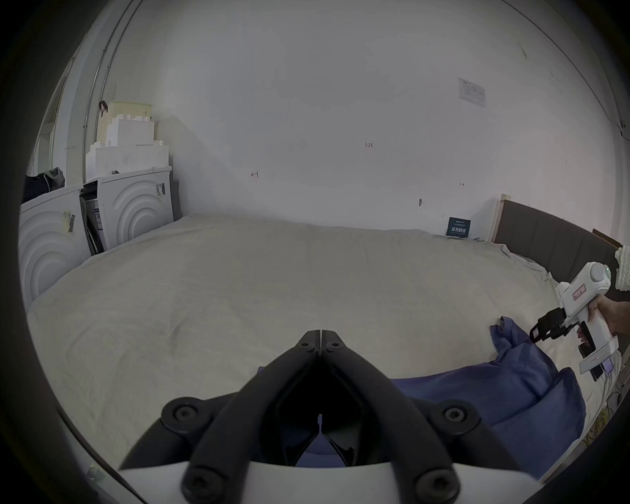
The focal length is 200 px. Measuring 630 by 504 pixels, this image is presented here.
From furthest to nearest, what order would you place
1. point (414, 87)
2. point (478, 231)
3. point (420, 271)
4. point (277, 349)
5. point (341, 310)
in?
1. point (478, 231)
2. point (414, 87)
3. point (420, 271)
4. point (341, 310)
5. point (277, 349)

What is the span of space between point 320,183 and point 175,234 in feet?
2.605

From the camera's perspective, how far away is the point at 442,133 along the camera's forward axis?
83.7cm

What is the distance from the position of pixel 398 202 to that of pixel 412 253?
1.408ft

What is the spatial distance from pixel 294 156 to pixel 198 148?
0.680m

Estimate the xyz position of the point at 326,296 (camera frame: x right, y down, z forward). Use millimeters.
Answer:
(28, 106, 459)

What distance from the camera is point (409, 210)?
1042 millimetres

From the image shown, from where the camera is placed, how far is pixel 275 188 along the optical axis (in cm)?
109.3

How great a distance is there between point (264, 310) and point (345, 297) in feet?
0.618

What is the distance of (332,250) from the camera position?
2.333ft

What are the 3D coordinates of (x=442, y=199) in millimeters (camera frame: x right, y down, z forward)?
(756, -309, 986)

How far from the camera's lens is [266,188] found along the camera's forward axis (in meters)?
1.101

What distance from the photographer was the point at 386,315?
400 mm

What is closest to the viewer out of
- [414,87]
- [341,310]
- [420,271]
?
[341,310]

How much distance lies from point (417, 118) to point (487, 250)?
0.819 meters

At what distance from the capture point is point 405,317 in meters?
0.393

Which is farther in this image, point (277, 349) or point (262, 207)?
point (262, 207)

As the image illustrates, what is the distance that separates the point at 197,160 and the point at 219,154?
18.7 cm

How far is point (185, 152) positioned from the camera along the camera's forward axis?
106.0 cm

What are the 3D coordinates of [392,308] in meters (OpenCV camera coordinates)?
(0.178, 0.132, 0.422)

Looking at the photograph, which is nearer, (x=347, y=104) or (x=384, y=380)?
(x=384, y=380)

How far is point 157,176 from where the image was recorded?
89.7 centimetres

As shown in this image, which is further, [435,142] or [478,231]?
[478,231]
